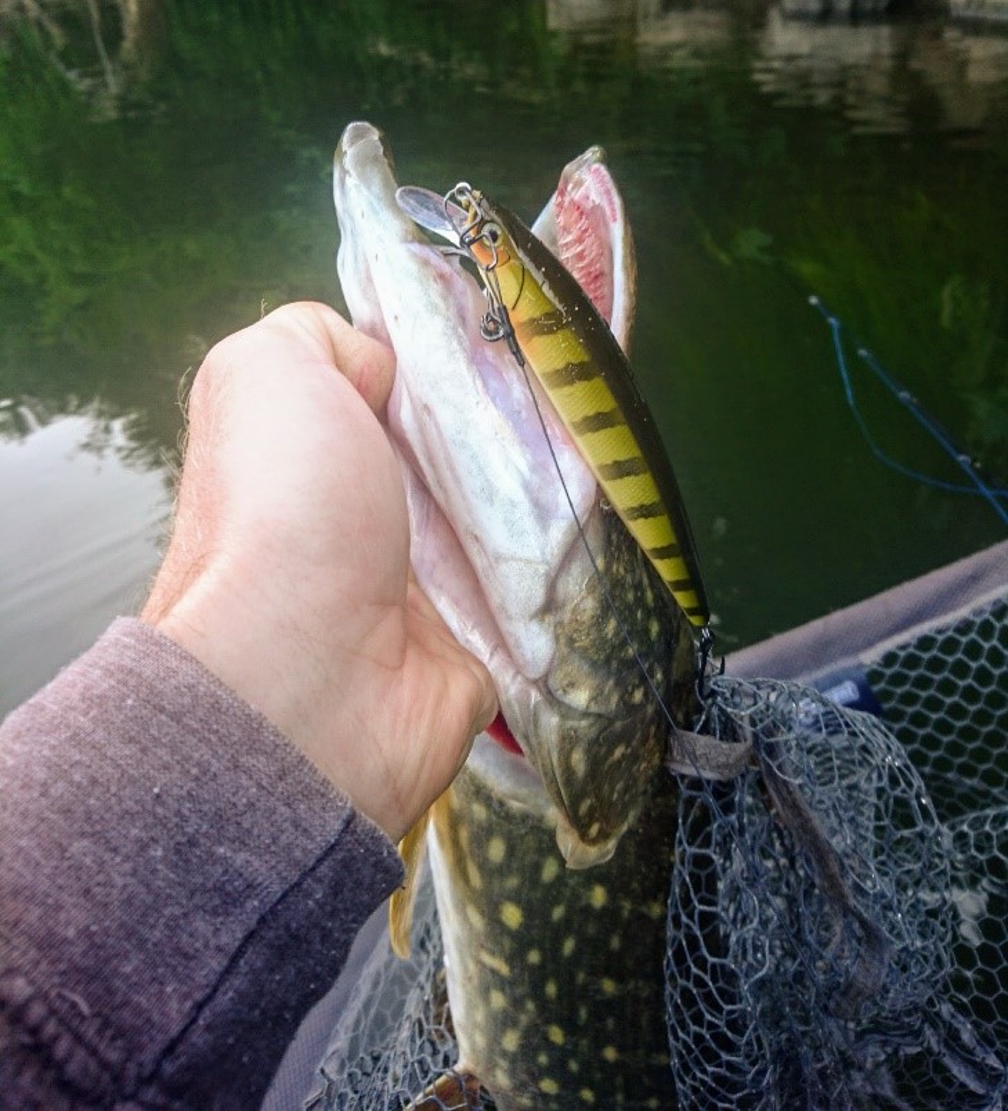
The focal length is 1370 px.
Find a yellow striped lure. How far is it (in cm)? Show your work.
Position in the image: (578, 378)
Opposite edges: (462, 183), (707, 623)
Size in pixels = sqrt((707 - 462)**2 + (623 - 183)**2) = 504 px
Real size ~ 11.2 cm
Distance = focal length * real size / size in pixels = 1370 * 11.2 / 504 = 30.4 cm
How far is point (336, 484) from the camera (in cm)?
29.2
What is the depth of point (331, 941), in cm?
25.1
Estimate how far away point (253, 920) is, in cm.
24.1
